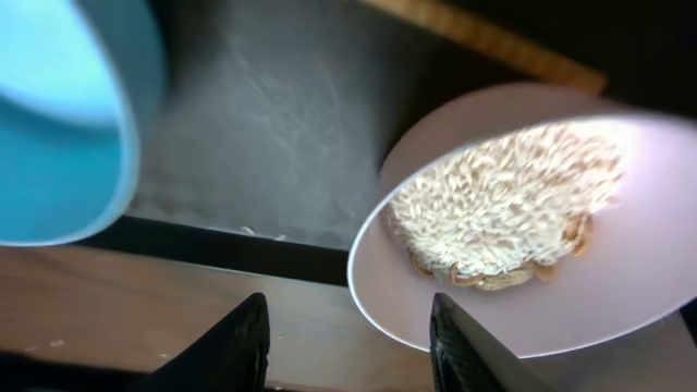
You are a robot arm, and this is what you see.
Measured from the fingertips, the bowl at x=623, y=284 is 133 mm away.
